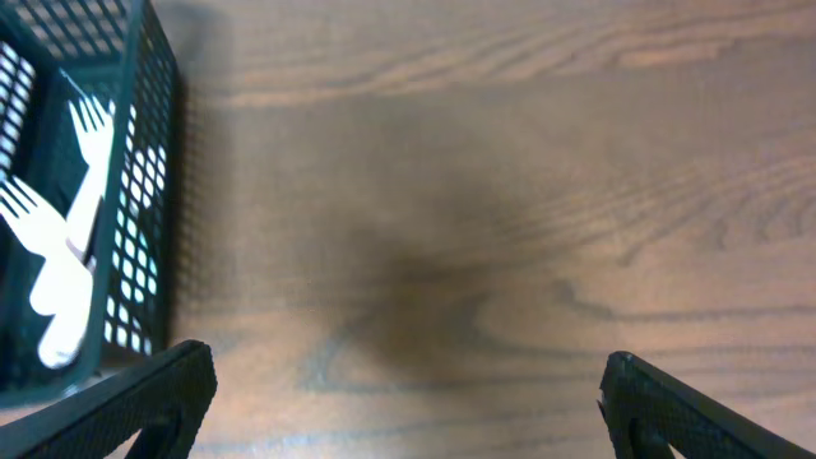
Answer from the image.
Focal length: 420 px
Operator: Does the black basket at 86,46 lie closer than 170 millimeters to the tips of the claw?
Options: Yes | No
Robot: No
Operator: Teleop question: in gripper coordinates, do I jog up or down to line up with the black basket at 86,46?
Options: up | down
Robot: up
